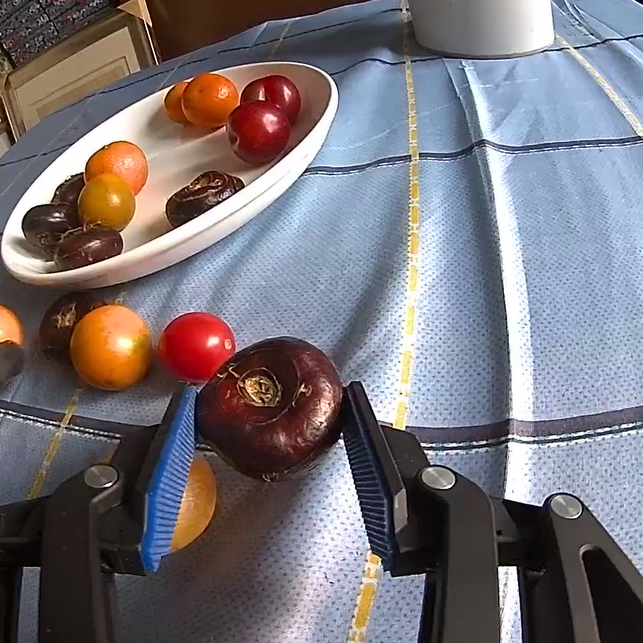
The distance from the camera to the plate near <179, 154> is 0.329 metres.
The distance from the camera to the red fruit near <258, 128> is 0.249 metres.
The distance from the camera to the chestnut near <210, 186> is 0.225 metres.
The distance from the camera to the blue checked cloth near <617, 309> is 0.132 metres.
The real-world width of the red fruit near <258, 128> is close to 0.038 metres.
